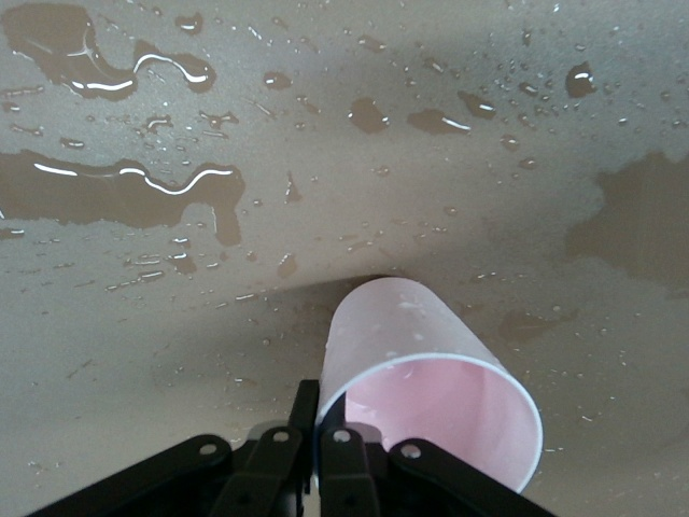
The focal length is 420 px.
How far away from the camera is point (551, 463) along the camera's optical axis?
0.824 ft

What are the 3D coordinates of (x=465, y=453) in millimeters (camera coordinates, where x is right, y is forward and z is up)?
(46, 162, -74)

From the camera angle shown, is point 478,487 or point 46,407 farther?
point 46,407

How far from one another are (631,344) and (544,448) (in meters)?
0.080

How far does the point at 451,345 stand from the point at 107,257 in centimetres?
16.6

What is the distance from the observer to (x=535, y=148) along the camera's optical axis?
18.4cm

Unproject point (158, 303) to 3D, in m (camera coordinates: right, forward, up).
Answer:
(-0.095, 0.208, -0.020)

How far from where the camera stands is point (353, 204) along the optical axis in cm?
19.2

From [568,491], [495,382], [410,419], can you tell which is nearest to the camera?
[495,382]

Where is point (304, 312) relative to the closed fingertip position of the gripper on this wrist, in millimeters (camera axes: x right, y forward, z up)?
(-12, 47, 37)

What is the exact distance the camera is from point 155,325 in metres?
0.213

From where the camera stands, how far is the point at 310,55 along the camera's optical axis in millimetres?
169

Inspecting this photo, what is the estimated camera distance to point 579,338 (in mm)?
220

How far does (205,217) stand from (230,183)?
0.81 inches

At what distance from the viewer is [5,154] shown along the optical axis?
0.594ft

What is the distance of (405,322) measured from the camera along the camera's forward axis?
14.3 centimetres

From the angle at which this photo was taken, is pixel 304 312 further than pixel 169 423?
No

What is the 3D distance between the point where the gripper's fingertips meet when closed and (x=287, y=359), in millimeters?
62

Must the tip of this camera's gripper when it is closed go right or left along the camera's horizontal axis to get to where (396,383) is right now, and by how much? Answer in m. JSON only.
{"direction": "right", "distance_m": 0.034}

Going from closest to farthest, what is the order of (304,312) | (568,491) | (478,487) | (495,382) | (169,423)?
(478,487) → (495,382) → (304,312) → (169,423) → (568,491)

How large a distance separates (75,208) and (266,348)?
0.112 meters

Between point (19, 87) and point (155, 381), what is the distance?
150mm

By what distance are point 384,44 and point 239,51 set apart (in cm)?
5.9

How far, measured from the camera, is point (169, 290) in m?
0.206

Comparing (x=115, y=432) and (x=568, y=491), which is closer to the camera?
(x=115, y=432)

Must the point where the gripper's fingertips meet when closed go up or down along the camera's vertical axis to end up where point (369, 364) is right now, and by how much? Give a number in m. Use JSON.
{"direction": "up", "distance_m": 0.033}

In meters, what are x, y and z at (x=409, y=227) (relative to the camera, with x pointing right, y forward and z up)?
(0.029, 0.196, 0.017)
